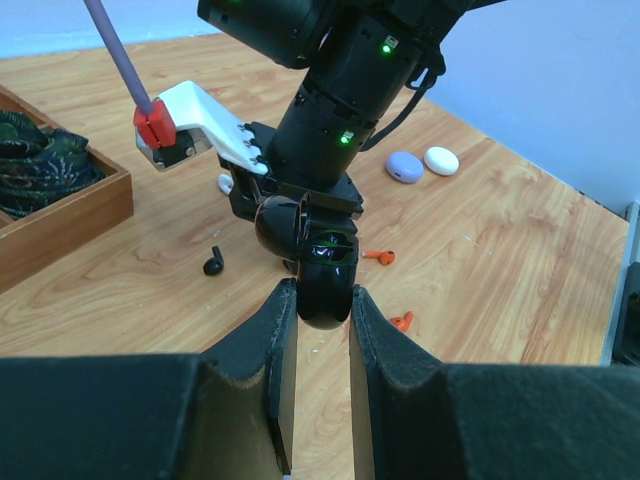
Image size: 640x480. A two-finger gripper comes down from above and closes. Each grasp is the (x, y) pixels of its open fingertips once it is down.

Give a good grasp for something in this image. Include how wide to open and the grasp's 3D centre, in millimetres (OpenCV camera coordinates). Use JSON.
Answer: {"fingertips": [[417, 153], [460, 176]], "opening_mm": 69, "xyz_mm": [160, -111, 554]}

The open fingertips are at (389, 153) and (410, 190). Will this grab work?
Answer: Yes

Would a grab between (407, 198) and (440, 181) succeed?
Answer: No

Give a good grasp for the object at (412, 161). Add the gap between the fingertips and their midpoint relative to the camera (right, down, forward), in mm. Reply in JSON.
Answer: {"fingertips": [[378, 160], [426, 183]], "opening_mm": 70, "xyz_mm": [100, -94, 514]}

